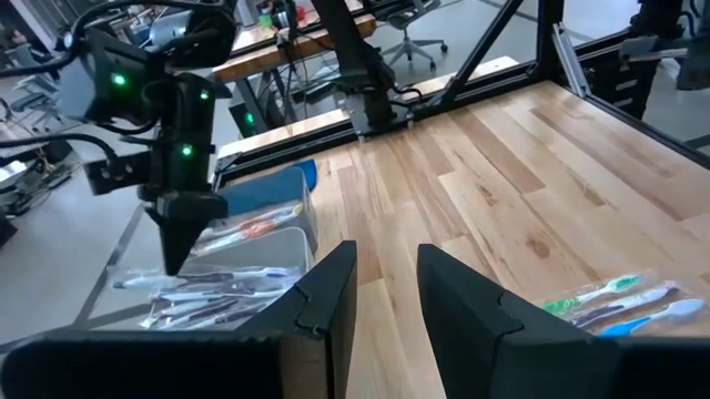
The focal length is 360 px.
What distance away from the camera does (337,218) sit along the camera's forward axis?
595mm

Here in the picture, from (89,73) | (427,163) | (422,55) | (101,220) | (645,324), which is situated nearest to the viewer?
(89,73)

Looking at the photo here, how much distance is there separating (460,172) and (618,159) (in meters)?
0.226

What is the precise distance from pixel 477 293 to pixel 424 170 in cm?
57.3

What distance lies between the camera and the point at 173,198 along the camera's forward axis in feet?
1.050

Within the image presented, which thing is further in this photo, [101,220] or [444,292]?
[101,220]

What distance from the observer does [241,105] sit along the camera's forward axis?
2.276m

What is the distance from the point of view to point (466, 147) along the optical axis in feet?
2.128

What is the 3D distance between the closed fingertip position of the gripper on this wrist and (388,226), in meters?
0.440

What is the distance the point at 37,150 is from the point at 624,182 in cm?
476.8

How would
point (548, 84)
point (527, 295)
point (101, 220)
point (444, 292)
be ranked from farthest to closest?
1. point (101, 220)
2. point (548, 84)
3. point (527, 295)
4. point (444, 292)

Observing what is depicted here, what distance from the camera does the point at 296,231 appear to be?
471 millimetres

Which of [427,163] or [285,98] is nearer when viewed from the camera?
[427,163]

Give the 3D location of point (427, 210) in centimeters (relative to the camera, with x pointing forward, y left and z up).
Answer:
(55.2, -10.8, -1.1)

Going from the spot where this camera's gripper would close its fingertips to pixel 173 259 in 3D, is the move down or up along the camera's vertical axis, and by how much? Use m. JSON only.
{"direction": "down", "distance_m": 0.043}

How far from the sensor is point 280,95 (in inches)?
110.17

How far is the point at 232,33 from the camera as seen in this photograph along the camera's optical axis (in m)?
0.378

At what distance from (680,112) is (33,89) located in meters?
6.843

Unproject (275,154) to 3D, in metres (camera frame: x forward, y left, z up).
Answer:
(0.795, 0.181, 0.107)

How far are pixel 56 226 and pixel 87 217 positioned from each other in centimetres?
27.9

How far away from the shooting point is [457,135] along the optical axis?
68.9 centimetres

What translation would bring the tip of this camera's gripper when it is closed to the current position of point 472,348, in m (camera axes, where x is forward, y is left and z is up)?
(-0.041, -0.012, -0.009)

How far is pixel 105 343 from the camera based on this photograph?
1.39 inches

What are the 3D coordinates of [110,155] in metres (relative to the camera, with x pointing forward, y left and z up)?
(0.334, 0.232, 0.044)

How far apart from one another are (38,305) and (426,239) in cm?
258.4

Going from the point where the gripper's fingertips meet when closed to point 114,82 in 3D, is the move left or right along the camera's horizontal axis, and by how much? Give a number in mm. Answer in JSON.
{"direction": "left", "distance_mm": 219}

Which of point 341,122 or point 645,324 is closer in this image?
point 645,324
